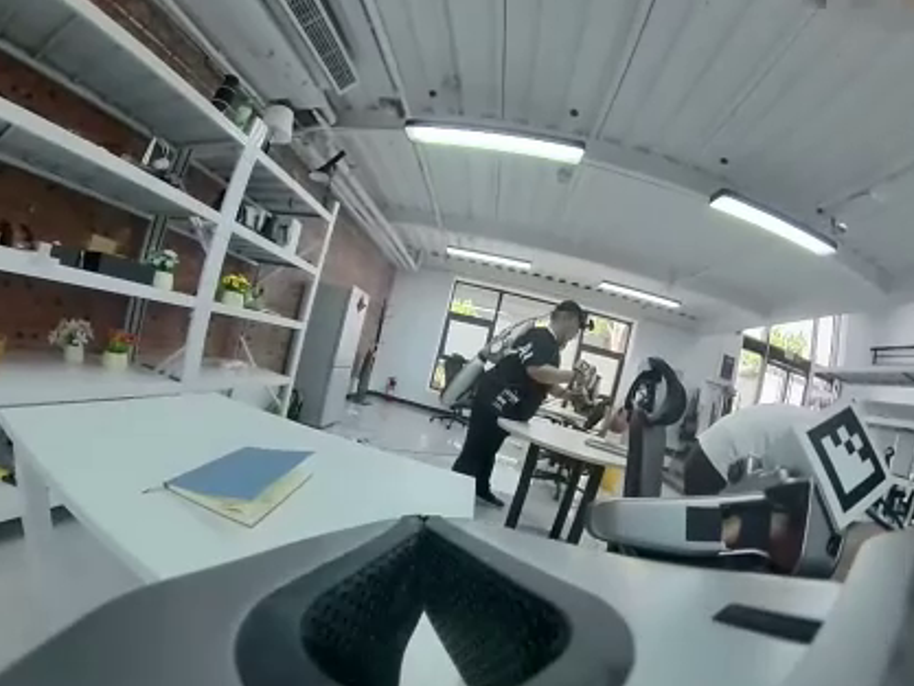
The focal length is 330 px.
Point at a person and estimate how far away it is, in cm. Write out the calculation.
Pixel: (513, 384)
Edge pixels: (481, 375), (538, 407)
Size in pixels = √((538 - 481)² + (407 - 375)²) = 65 px
Actual size ≈ 42.8 cm
Distance from the camera = focal length · actual size / size in pixels = 330 · 42.8 / 65 = 217.3 cm
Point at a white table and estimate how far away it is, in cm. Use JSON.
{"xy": [132, 516], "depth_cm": 29.7}
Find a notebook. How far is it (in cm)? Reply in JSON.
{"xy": [242, 481], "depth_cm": 45.4}
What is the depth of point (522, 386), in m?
2.03
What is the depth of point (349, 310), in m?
3.23
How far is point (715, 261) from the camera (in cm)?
299.5
